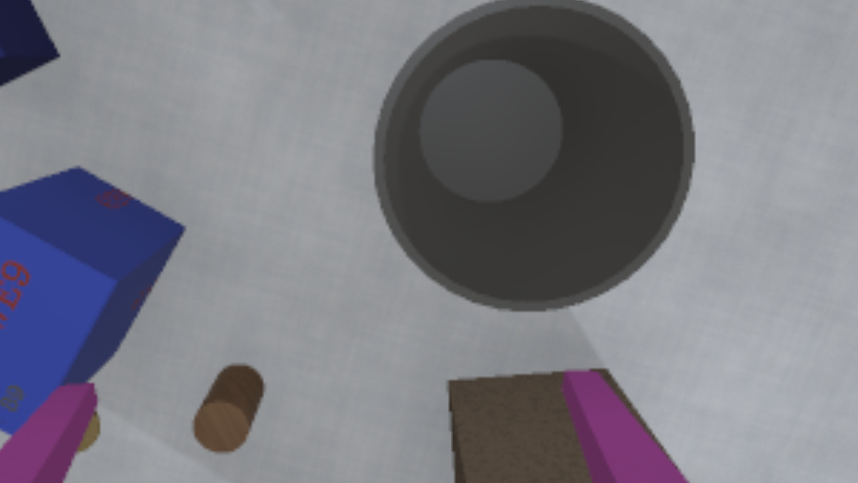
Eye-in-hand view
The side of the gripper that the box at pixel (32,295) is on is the left.
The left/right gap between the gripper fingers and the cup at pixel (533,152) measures 7.4 cm to the right.
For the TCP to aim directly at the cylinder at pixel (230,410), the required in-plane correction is 4.5 cm to the left and 8.1 cm down.
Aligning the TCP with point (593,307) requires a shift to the right.
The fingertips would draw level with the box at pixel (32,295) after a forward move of 5.4 cm.
